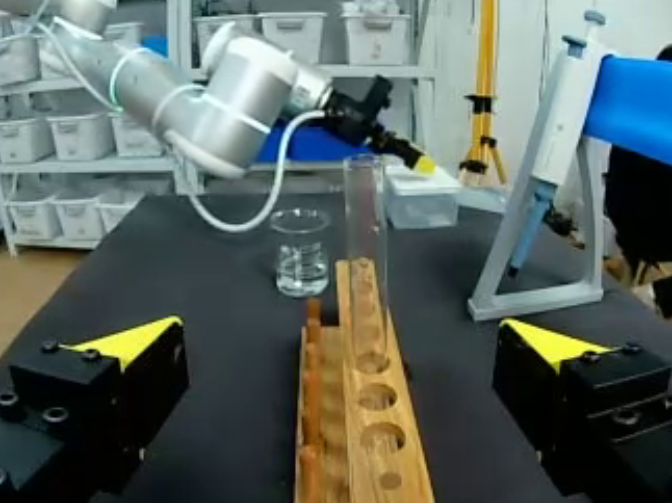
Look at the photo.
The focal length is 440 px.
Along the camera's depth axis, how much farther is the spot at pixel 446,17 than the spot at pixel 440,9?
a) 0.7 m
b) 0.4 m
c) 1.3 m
b)
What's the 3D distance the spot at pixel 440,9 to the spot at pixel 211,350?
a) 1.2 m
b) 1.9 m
b)
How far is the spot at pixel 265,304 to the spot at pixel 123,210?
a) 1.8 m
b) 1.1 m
a)
